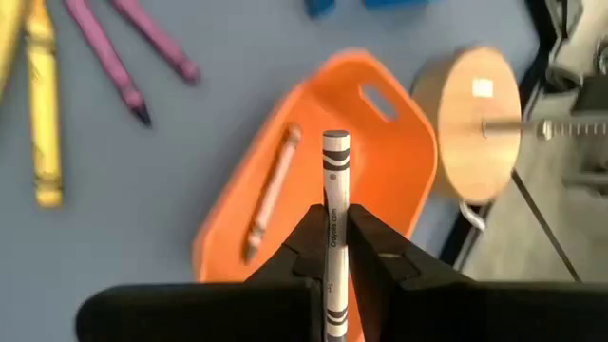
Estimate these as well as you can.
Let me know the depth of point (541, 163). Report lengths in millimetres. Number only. 2385
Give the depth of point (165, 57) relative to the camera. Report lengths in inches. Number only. 6.3
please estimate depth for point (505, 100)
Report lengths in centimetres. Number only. 29.3
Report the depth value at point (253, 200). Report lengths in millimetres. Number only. 193
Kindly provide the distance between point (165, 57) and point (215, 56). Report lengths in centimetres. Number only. 2.8
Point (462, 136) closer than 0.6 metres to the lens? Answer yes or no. yes
